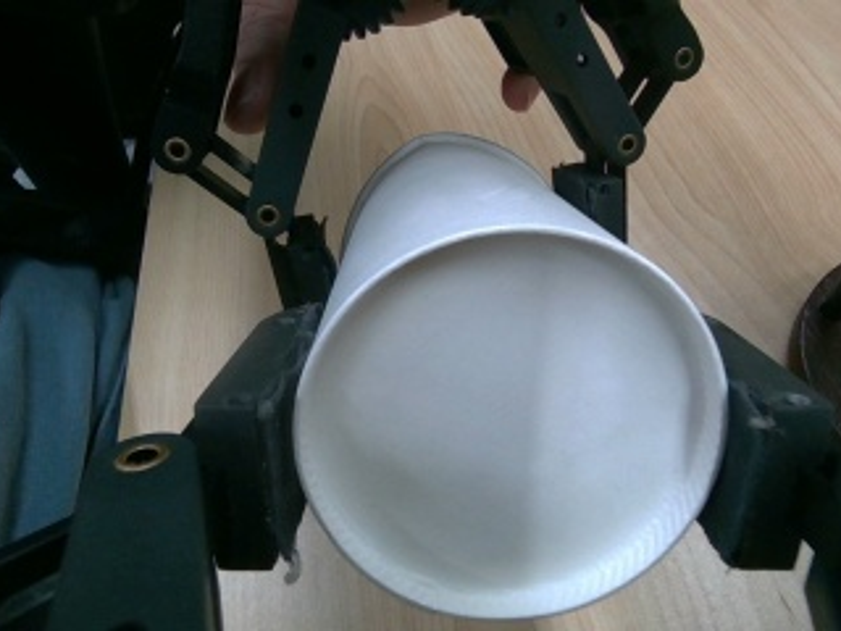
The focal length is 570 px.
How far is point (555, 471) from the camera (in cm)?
7.6
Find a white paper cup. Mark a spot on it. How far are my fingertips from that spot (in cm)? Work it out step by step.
Where the fingertips would meet: pixel (482, 359), depth ≈ 11.2 cm
White paper cup: pixel (511, 398), depth ≈ 7.4 cm
Forward = object depth - fingertip depth = 7.4 - 11.2 = -3.8 cm
Right of the fingertips ≈ 0.1 cm
Down from the fingertips ≈ 0.2 cm
Total distance = sqrt(forward^2 + right^2 + down^2) = sqrt((-3.8)^2 + 0.1^2 + 0.2^2) = 3.8 cm
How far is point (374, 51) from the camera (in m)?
0.34
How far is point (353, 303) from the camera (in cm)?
6.9
